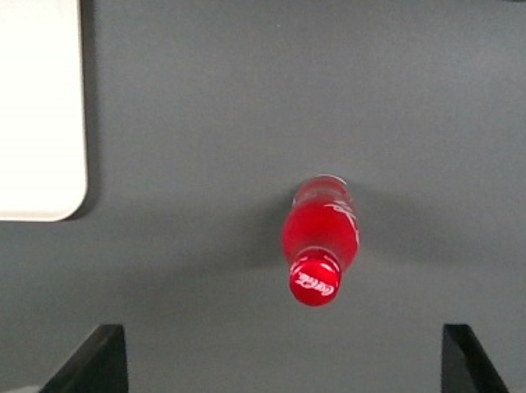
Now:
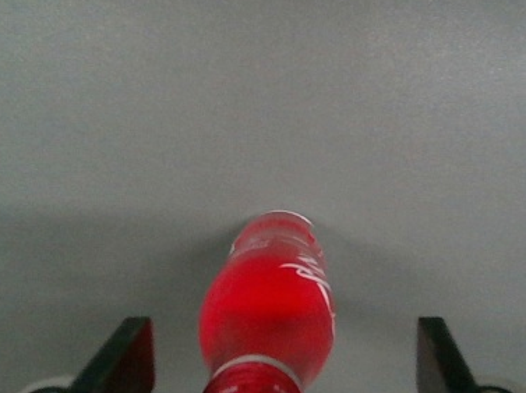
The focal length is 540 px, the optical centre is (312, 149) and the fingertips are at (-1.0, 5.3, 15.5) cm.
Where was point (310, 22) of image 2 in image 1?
[330, 46]
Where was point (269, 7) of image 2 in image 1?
[302, 39]
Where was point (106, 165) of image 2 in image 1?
[205, 155]
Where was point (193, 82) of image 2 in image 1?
[255, 95]
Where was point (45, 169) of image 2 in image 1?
[166, 160]
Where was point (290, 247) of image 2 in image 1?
[329, 196]
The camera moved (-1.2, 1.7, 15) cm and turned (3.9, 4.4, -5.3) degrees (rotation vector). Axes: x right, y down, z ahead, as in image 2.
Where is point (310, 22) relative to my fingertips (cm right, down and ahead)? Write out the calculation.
In image 1: (330, 46)
Lens distortion: small
Without the rotation = (330, 46) rotated by (-3.9, -4.4, 5.3) degrees = (296, 84)
Disparity in y = 84 - 22 = 62 px
Pixels from centre = 84 - 149 = -65 px
Depth = (focal length · move down - pixels from centre · move ahead) / disparity = (540 · 1.7 - (-65) · 15) / 62 = (918 - (-975)) / 62 = 1893 / 62 = 30.5 cm
Right of the camera = (x - centre x) · depth / focal length = (310 - 312) · 30.5 / 540 = -0.1 cm
Down from the camera = (y - centre y) · depth / focal length = (22 - 149) · 30.5 / 540 = -7.2 cm
Offset = (right, down, depth) - fingertips = (-0.1, -7.2, 30.5) - (-1.0, 5.3, 15.5) = (0.9, -12.5, 15.0) cm
Between the fingers? no
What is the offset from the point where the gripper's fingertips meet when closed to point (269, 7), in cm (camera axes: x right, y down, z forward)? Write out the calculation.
In image 1: (302, 39)
Lens distortion: small
Without the rotation = (302, 39) rotated by (-3.9, -4.4, 5.3) degrees = (269, 74)
Disparity in y = 74 - 7 = 67 px
Pixels from centre = 74 - 149 = -75 px
Depth = (focal length · move down - pixels from centre · move ahead) / disparity = (540 · 1.7 - (-75) · 15) / 67 = (918 - (-1125)) / 67 = 2043 / 67 = 30.5 cm
Right of the camera = (x - centre x) · depth / focal length = (269 - 312) · 30.5 / 540 = -2.4 cm
Down from the camera = (y - centre y) · depth / focal length = (7 - 149) · 30.5 / 540 = -8.0 cm
Offset = (right, down, depth) - fingertips = (-2.4, -8.0, 30.5) - (-1.0, 5.3, 15.5) = (-1.4, -13.3, 15.0) cm
Between the fingers? no
